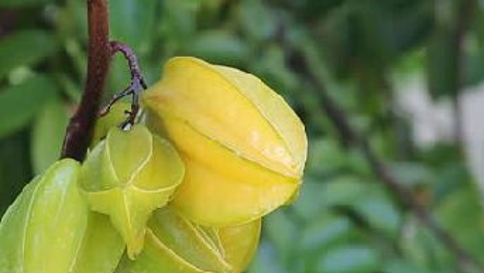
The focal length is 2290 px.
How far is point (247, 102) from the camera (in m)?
1.147
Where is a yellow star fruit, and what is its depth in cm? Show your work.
Position in the image: (227, 142)
Edge pixels: (171, 58), (273, 210)
Size in the image = √((273 - 171)² + (210 - 58)²) = 183 px
True size ≈ 9.0 cm
Depth = focal length · true size / size in the image = 2290 · 9.0 / 183 = 112.6 cm
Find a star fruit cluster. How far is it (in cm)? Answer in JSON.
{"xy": [109, 256], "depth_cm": 111.3}
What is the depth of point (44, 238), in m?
1.100
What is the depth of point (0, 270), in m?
1.111
